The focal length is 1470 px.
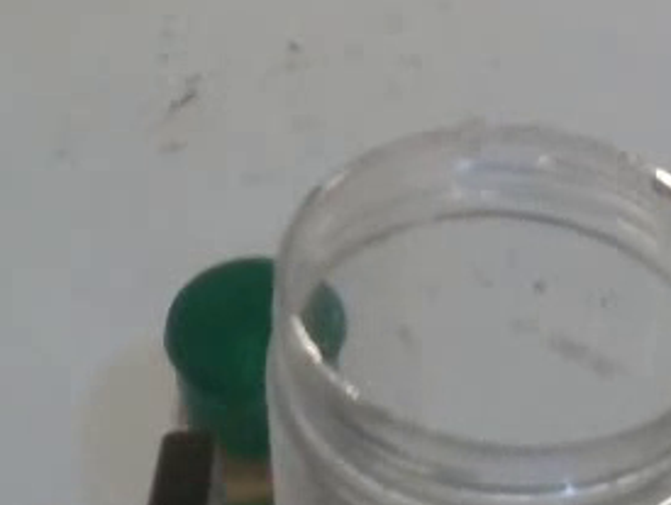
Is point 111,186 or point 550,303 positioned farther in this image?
point 111,186

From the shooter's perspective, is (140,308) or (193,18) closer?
(140,308)

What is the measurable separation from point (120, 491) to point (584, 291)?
19.6cm

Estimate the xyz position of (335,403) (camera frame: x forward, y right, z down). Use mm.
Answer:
(180, 0, 18)

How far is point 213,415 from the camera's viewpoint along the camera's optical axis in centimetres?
28.7

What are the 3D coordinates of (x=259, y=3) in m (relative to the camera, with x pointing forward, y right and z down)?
(0.544, -0.028, -0.092)

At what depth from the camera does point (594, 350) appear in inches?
8.69

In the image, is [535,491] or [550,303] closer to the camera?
[535,491]

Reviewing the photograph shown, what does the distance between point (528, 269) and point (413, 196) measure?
0.070ft

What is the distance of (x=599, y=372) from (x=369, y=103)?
0.949 feet

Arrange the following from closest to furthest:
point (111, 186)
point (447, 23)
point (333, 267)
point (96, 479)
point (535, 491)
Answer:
point (535, 491)
point (333, 267)
point (96, 479)
point (111, 186)
point (447, 23)

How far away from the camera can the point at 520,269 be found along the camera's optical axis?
0.725ft

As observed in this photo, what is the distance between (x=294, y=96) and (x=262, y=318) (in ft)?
0.73

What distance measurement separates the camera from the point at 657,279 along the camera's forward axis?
0.21 m

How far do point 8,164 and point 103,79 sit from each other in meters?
0.05

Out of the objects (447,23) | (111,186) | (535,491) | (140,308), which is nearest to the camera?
(535,491)

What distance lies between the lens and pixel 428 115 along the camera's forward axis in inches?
19.55

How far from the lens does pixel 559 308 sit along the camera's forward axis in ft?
0.73

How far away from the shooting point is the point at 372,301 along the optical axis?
22.0 centimetres

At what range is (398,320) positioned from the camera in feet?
0.73

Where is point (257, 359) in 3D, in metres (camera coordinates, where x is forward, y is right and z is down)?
(0.285, -0.015, 0.021)

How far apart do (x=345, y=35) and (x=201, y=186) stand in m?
0.10

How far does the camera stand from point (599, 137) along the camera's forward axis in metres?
0.49
